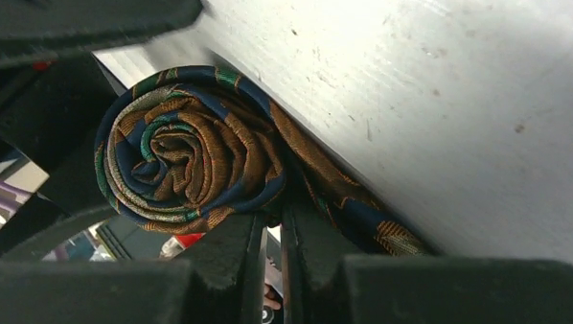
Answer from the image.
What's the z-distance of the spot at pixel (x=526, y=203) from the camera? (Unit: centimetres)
About 6.5 cm from the camera.
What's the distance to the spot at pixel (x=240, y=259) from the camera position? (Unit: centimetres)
About 7.9 cm from the camera.
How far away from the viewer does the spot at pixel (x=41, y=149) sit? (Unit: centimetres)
The spot at pixel (x=41, y=149) sits about 17.9 cm away.
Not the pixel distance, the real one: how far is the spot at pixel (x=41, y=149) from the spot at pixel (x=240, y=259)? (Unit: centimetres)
~14.3 cm
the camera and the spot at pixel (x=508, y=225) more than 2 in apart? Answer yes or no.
Yes
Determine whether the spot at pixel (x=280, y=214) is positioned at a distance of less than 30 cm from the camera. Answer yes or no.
Yes
